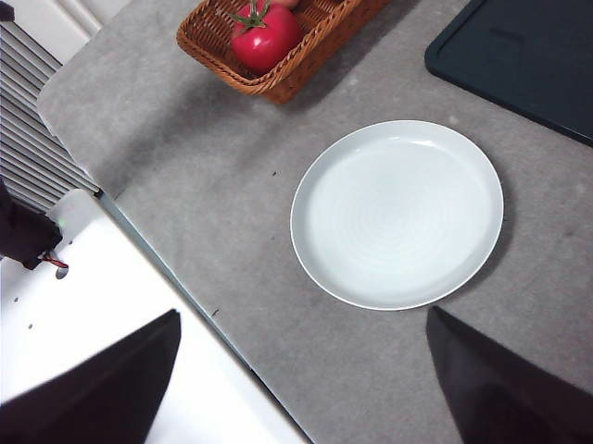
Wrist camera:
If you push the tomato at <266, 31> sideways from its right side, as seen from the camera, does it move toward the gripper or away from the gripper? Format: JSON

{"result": "away from the gripper"}

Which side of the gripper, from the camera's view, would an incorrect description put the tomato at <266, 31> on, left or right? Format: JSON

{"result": "right"}

